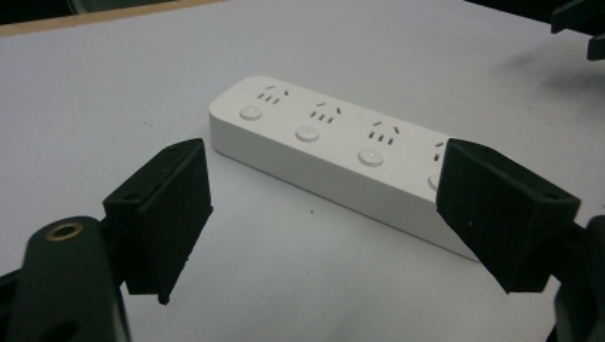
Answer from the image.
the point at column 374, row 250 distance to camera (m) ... 0.174
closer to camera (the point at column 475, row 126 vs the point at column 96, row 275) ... point at column 96, row 275
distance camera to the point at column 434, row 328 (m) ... 0.144
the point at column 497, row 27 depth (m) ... 0.487
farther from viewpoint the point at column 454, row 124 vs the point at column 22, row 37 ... point at column 22, row 37
